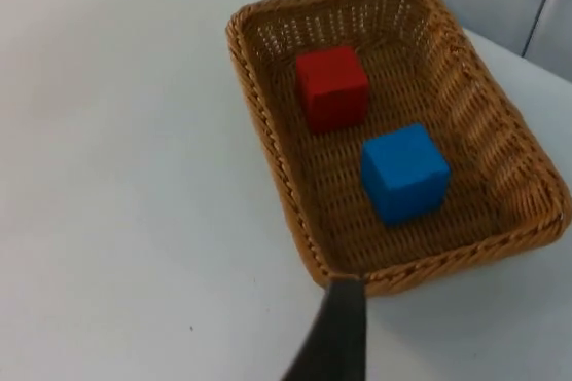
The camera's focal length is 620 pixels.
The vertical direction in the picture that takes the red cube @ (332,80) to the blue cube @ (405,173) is down.
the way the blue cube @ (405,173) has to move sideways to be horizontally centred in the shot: left.
